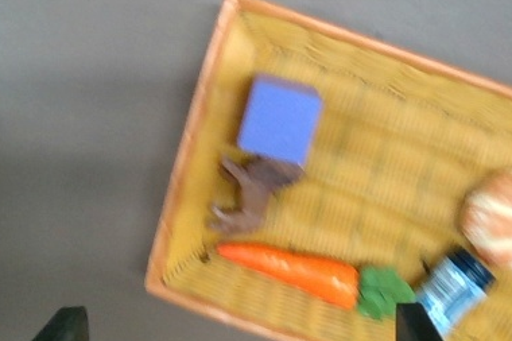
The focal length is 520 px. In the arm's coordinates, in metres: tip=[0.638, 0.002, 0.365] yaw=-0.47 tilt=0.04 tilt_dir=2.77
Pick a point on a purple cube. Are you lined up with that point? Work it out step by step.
Purple cube: pixel (283, 107)
Spot straight below the gripper: (276, 151)
Offset right in the image ≈ 0.007 m
Offset up in the image ≈ 0.039 m
Image right, in the arm's axes = (cos(yaw), sin(yaw)) = (cos(-0.47), sin(-0.47)) = (0.892, -0.453)
Image up, in the arm's axes = (-sin(yaw), cos(yaw)) = (0.453, 0.892)
Move = offset right * image right + offset up * image up = 0.007 * (0.892, -0.453) + 0.039 * (0.453, 0.892) = (0.024, 0.032) m
Goal = tip + move = (0.638, 0.002) + (0.024, 0.032) = (0.662, 0.034) m
Length of the move = sqrt(0.024^2 + 0.032^2) = 0.040 m
Lined up (within 0.02 m)? 0.040 >= 0.02, so no
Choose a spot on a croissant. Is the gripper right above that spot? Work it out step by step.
Croissant: pixel (499, 213)
Spot straight below the gripper: (276, 151)
Offset right in the image ≈ 0.202 m
Offset up in the image ≈ -0.064 m
Image right, in the arm's axes = (cos(yaw), sin(yaw)) = (cos(-0.47), sin(-0.47)) = (0.892, -0.453)
Image up, in the arm's axes = (-sin(yaw), cos(yaw)) = (0.453, 0.892)
Move = offset right * image right + offset up * image up = 0.202 * (0.892, -0.453) + (-0.064) * (0.453, 0.892) = (0.151, -0.149) m
Goal = tip + move = (0.638, 0.002) + (0.151, -0.149) = (0.789, -0.147) m
Length of the move = sqrt(0.151^2 + (-0.149)^2) = 0.212 m
Lined up (within 0.02 m)? 0.212 >= 0.02, so no
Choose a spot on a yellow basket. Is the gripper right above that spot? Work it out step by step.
Yellow basket: pixel (415, 127)
Spot straight below the gripper: (276, 151)
Offset right in the image ≈ 0.133 m
Offset up in the image ≈ 0.012 m
Image right, in the arm's axes = (cos(yaw), sin(yaw)) = (cos(-0.47), sin(-0.47)) = (0.892, -0.453)
Image up, in the arm's axes = (-sin(yaw), cos(yaw)) = (0.453, 0.892)
Move = offset right * image right + offset up * image up = 0.133 * (0.892, -0.453) + 0.012 * (0.453, 0.892) = (0.124, -0.050) m
Goal = tip + move = (0.638, 0.002) + (0.124, -0.050) = (0.762, -0.048) m
Length of the move = sqrt(0.124^2 + (-0.050)^2) = 0.134 m
Lined up (within 0.02 m)? 0.134 >= 0.02, so no
